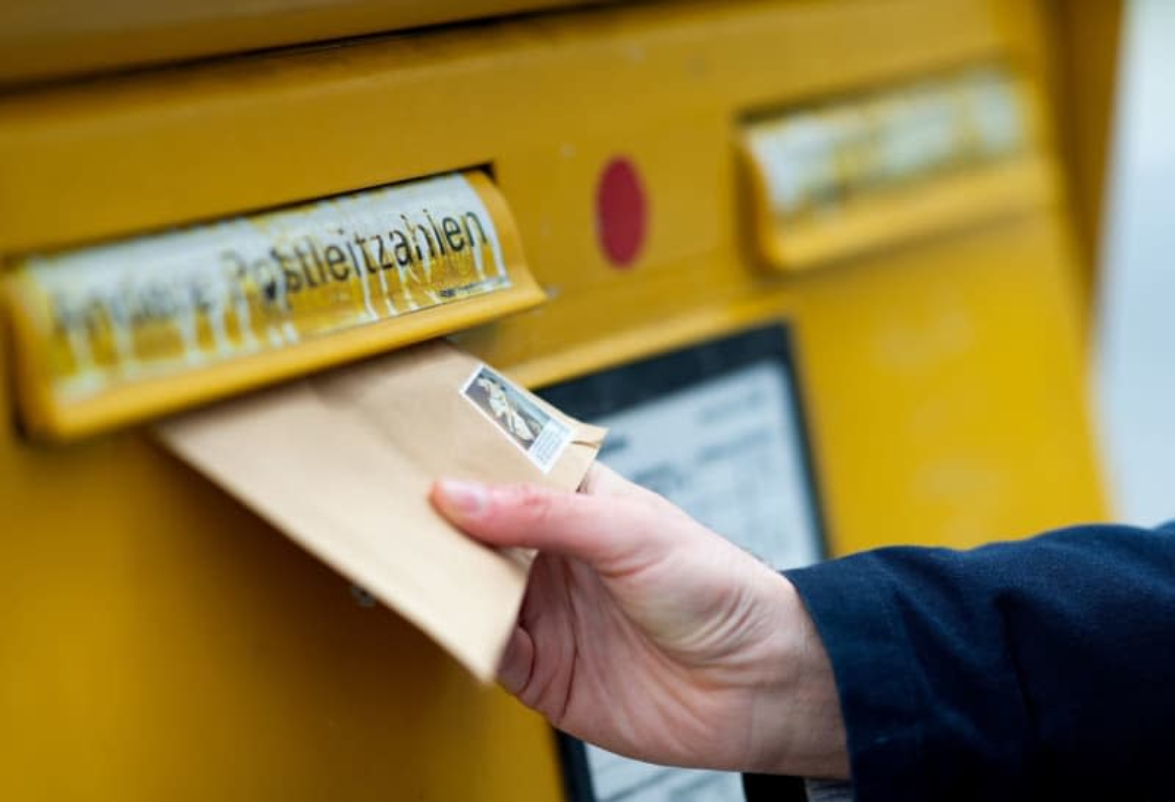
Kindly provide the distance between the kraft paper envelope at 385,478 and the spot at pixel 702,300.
roughly 262 millimeters
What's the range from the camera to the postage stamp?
roughly 825 millimeters
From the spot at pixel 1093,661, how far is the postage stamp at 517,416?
roughly 236 millimeters
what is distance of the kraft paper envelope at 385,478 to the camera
roughly 772 millimeters
